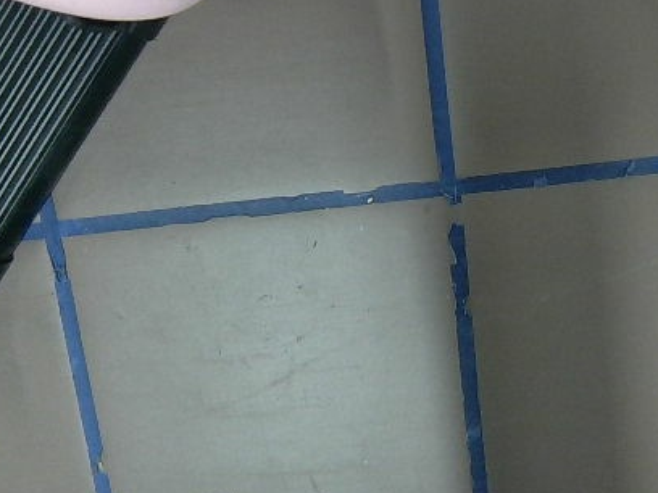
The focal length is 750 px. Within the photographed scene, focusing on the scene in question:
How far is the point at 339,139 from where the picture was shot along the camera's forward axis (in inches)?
17.25

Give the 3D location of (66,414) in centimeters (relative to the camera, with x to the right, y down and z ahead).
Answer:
(-16.4, 10.6, 49.0)

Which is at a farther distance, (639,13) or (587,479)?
(587,479)

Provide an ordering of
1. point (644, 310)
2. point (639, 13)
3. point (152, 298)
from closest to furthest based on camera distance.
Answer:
point (639, 13) → point (644, 310) → point (152, 298)

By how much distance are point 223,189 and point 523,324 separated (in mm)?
198

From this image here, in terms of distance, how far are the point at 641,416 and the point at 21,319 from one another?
0.388 metres

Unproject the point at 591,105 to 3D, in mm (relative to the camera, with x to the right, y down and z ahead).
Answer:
(151, -82, 420)

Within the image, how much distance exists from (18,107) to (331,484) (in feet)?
0.958

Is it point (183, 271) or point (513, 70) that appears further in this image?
point (183, 271)

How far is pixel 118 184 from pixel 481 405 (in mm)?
258

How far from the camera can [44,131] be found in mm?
435

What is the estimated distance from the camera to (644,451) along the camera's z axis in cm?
45.7

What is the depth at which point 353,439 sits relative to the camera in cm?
47.4

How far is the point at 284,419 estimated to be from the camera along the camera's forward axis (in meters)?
0.476

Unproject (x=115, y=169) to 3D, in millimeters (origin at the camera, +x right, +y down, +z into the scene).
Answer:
(-125, -45, 453)

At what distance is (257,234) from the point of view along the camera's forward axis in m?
0.454

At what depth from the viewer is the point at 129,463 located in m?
0.493

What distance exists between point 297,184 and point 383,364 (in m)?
0.123

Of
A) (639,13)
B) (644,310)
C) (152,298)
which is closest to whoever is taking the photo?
(639,13)

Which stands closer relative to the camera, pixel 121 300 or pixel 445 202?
pixel 445 202

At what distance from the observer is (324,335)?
1.519ft

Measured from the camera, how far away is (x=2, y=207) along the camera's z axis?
0.447m

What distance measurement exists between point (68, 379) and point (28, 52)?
0.198m
